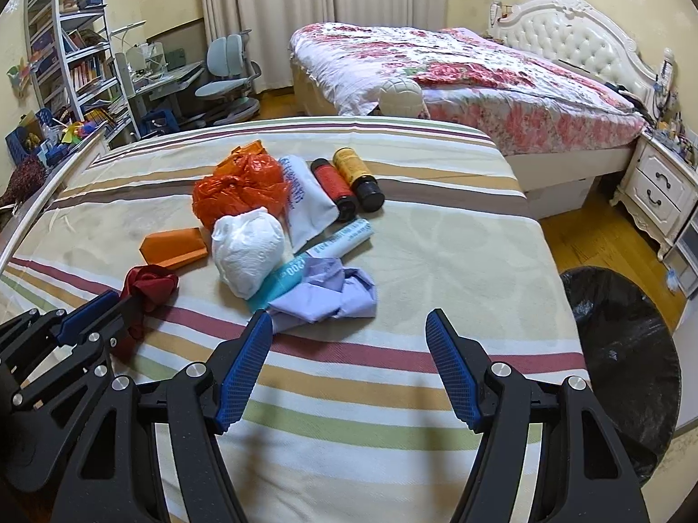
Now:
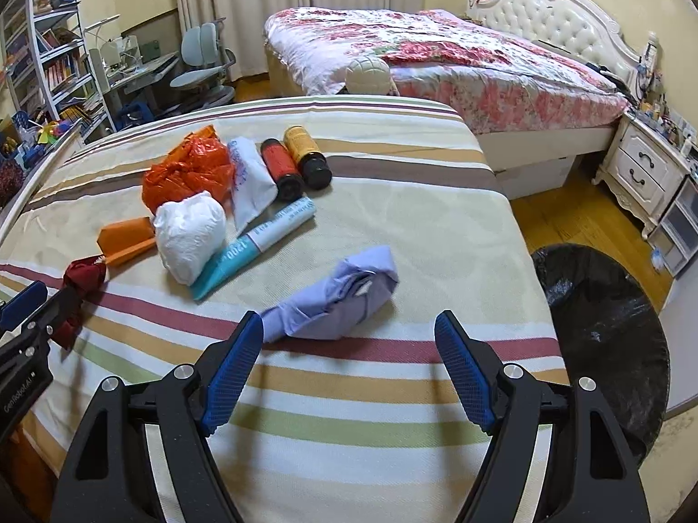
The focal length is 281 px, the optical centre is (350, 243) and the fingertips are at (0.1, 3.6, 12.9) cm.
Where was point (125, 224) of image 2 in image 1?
[173, 233]
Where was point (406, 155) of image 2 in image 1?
[449, 181]
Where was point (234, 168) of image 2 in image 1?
[290, 186]
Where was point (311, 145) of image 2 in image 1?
[362, 167]
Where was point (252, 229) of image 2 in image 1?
[311, 248]
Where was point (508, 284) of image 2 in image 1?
[544, 304]
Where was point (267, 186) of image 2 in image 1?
[327, 207]
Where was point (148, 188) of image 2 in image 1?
[201, 199]
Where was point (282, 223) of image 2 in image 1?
[342, 243]
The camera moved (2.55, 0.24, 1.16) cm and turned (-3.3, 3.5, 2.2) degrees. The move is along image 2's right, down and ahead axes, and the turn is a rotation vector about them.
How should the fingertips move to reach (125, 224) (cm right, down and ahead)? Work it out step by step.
Match in image 1: (173, 233)
Lens distortion: too large to triangulate
Depth by eye ≈ 16.4 cm
Right of the camera ≈ -17.2 cm
Down from the camera ≈ -1.5 cm
Offset = (right, down, depth) − fingertips = (-17.2, -1.5, 16.4) − (0.1, 3.6, 12.9) = (-17.3, -5.1, 3.5) cm
If I closed now, would that point be between the fingertips? no
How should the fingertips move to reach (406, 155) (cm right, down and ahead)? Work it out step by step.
Match in image 1: (449, 181)
Lens distortion: too large to triangulate
Depth by eye ≈ 23.8 cm
Right of the camera ≈ 5.0 cm
Down from the camera ≈ -7.8 cm
Offset = (right, down, depth) − fingertips = (5.0, -7.8, 23.8) − (0.1, 3.6, 12.9) = (4.9, -11.4, 10.9) cm
If I closed now, would that point be between the fingertips? no
